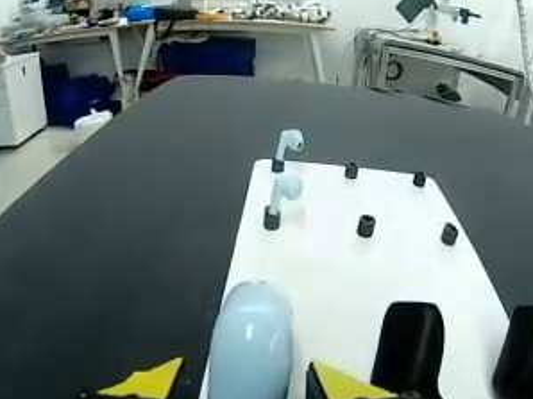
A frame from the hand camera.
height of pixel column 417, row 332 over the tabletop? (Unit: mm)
It's 44 mm up.
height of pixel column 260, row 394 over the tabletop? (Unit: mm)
Its height is 55 mm.
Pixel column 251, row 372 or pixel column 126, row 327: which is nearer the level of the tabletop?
Pixel column 126, row 327 is lower.
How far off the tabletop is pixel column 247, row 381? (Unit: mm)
Its height is 58 mm.
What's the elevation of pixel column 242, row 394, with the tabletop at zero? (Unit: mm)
Its height is 55 mm.
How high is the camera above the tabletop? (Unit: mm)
It's 144 mm up.
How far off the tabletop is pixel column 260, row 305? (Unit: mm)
It's 69 mm up.
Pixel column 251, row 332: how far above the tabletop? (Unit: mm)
It's 67 mm up.
